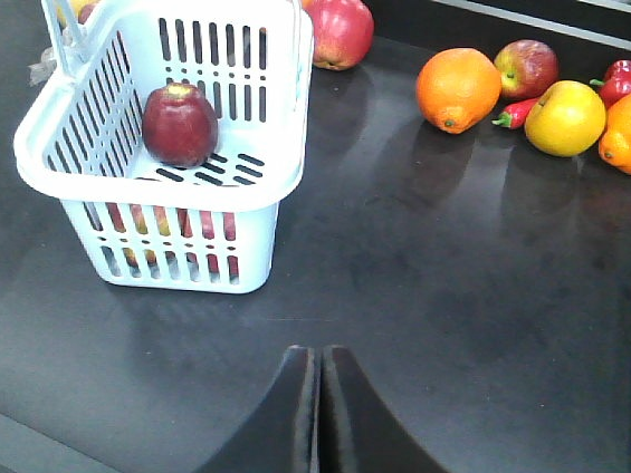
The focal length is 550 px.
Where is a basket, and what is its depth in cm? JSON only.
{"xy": [287, 107], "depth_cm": 43.9}
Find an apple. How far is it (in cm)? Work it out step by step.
Location: (180, 124)
Edges: (180, 83), (180, 166)
Apparent size = 166 − 83 = 83 px
True size ≈ 8.1 cm
Distance = focal length × true size ÷ apparent size = 550 × 8.1 ÷ 83 = 53.7 cm
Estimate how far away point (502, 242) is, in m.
0.557
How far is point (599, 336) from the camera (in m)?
0.492
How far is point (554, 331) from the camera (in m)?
0.491
